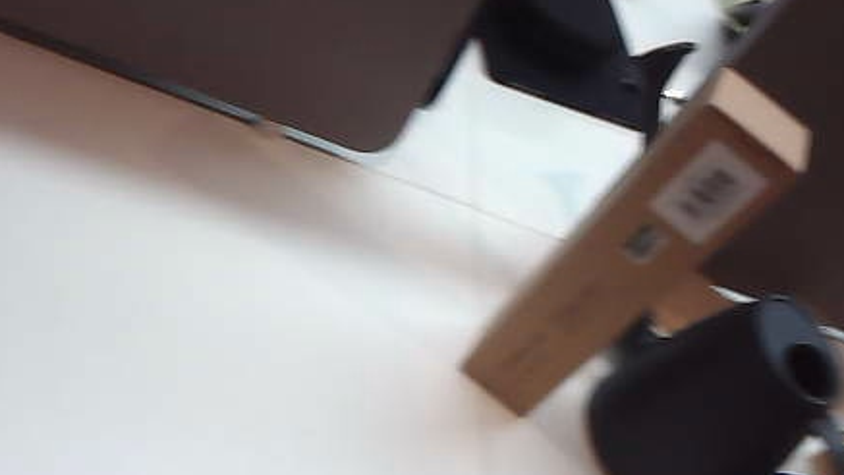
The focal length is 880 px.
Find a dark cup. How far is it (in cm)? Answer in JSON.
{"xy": [703, 408], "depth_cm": 62.9}
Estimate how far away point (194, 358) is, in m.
0.588
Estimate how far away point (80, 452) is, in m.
0.518
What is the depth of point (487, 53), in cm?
96.2
